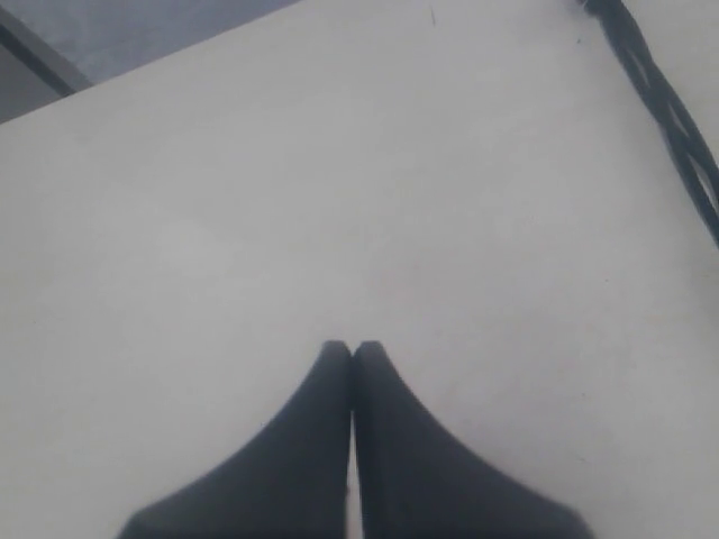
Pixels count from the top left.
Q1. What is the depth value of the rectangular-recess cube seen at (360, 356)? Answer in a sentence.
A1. I can't see the rectangular-recess cube here.

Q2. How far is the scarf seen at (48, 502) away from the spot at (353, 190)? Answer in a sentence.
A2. There isn't a scarf in this view.

